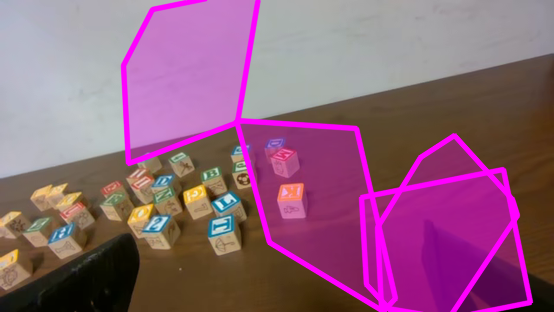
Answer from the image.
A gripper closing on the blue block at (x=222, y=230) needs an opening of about 3.3 centimetres.
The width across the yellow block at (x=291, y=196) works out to 3.5 centimetres.
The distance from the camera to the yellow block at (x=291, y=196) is 33.1 centimetres.
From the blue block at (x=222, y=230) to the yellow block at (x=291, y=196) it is 8.8 centimetres.
